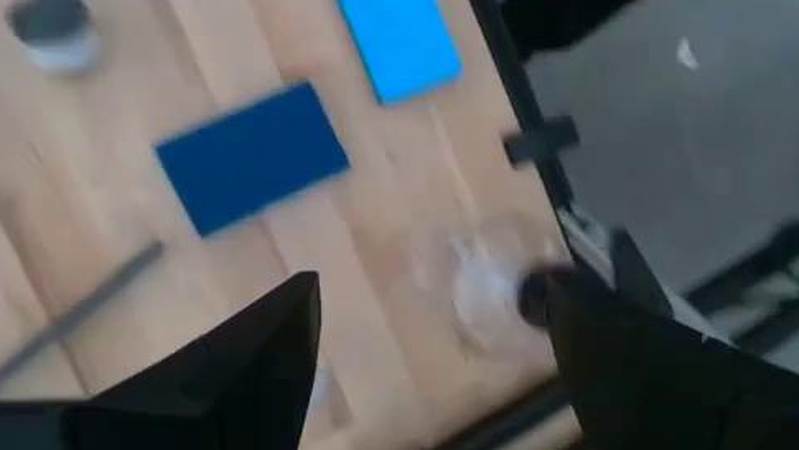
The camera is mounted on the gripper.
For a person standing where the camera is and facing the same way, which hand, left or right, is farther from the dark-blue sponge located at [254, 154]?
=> Right.
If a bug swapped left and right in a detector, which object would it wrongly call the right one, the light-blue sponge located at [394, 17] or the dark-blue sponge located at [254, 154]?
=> The dark-blue sponge.
